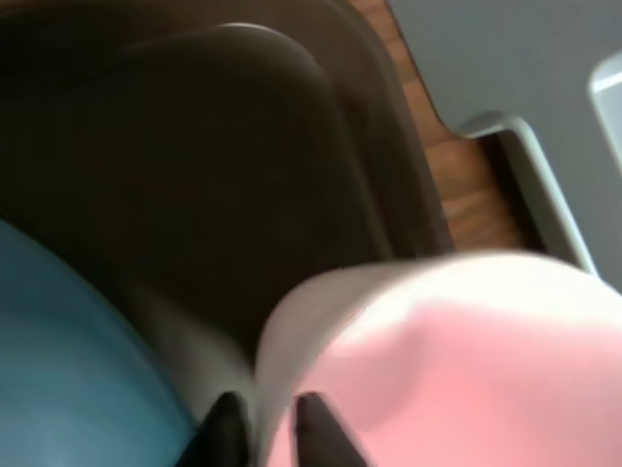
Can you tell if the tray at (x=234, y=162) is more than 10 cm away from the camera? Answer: yes
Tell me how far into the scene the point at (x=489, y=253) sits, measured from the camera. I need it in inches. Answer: roughly 7.3 in
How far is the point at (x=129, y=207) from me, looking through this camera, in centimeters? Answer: roughly 14.9 cm
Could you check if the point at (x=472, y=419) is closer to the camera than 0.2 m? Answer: yes
